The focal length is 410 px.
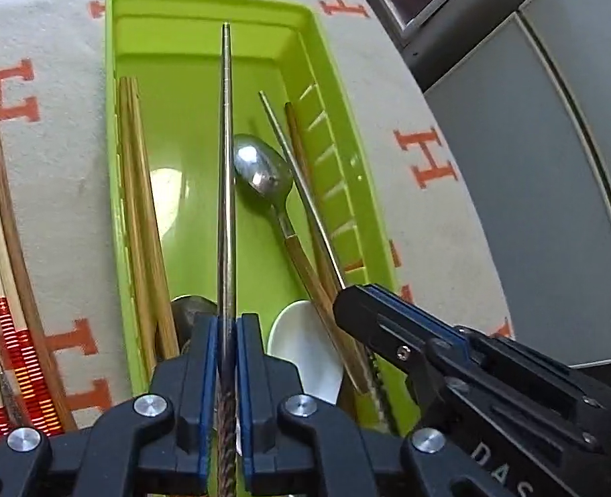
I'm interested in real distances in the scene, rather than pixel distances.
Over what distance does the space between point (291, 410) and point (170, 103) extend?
0.182 metres

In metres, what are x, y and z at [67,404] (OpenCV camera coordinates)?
(-0.100, 0.071, 0.149)

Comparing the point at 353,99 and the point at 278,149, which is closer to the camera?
the point at 278,149

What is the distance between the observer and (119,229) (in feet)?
0.448

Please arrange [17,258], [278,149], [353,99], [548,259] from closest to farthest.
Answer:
[17,258] → [278,149] → [353,99] → [548,259]

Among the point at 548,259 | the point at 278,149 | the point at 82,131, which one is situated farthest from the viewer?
the point at 548,259

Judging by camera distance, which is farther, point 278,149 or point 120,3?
point 278,149

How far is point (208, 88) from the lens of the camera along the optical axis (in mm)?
219

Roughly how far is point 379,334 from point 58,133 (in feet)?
0.582

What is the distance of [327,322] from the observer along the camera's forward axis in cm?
20.2

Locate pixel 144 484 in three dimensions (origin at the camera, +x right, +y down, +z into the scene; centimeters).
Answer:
(-2.9, 4.7, 6.7)

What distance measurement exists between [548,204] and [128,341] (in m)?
0.626

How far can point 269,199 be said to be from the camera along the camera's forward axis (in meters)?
0.209

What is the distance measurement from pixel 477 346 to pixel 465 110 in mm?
611

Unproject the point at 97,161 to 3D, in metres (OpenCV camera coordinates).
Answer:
(-0.102, -0.043, 0.182)

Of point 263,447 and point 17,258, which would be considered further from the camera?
point 17,258

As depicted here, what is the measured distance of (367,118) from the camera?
26.9cm

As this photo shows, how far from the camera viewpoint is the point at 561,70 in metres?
0.484

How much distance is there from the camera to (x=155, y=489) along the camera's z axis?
0.223 ft

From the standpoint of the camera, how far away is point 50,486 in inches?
2.29

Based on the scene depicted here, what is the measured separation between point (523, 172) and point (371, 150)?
1.483 feet

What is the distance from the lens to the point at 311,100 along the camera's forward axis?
0.222 meters

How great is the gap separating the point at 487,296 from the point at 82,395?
0.860 ft
